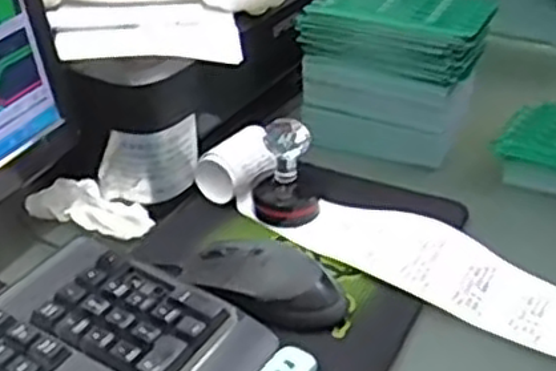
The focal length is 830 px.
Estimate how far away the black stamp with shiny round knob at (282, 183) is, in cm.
63.4
